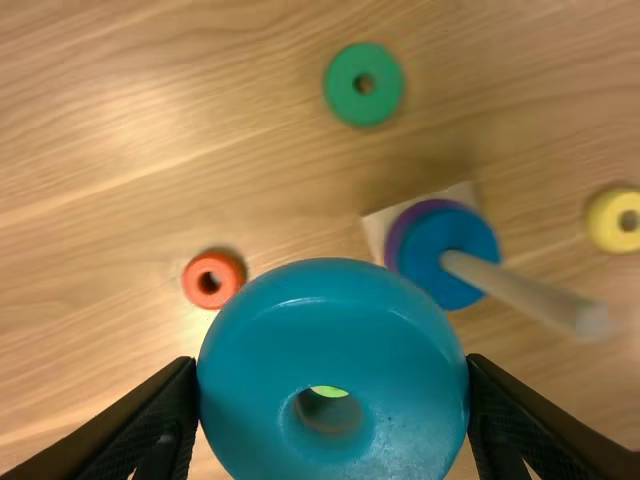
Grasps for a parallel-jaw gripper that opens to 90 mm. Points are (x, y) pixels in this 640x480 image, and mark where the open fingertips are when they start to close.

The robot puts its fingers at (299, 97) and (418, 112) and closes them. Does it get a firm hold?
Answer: Yes

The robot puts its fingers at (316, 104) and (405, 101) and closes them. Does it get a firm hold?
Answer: Yes

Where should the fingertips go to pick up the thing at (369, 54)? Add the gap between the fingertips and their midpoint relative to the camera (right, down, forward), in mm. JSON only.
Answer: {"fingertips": [[313, 69], [407, 111]], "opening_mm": 76, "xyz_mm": [28, -110, 290]}

